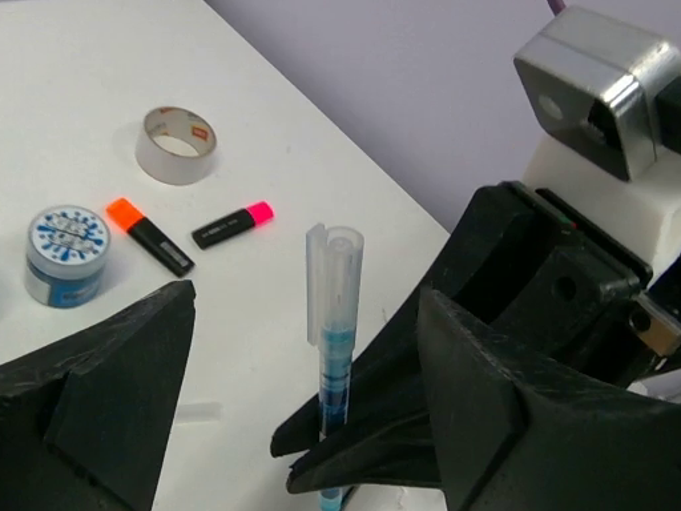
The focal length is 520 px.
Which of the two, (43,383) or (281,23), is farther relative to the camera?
(281,23)

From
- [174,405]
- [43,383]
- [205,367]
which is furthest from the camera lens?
[205,367]

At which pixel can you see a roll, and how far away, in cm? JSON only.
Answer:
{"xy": [68, 254], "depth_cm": 41.4}

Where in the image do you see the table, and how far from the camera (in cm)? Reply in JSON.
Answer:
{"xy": [32, 75], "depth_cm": 58.9}

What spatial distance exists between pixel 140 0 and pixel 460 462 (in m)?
0.855

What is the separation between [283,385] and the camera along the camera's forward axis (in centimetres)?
52.0

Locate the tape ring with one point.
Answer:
(178,145)

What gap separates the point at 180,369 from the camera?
137mm

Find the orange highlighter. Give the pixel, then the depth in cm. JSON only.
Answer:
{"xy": [148, 236], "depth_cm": 52.5}

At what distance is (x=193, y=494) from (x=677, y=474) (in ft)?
1.455

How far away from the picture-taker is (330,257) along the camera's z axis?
0.133m

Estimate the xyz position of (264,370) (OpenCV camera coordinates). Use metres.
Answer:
(-0.076, 0.114, 0.519)

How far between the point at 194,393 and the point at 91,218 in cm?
18.0

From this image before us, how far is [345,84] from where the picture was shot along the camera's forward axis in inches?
32.34

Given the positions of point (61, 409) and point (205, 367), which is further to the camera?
point (205, 367)

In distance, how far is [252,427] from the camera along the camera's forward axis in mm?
480

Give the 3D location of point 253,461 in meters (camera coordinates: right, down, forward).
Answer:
(-0.077, 0.181, 0.464)

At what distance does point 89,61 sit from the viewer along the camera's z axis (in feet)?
2.117

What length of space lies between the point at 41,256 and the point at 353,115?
554 mm

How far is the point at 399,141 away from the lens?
0.816 m

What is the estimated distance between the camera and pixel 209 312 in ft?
1.724
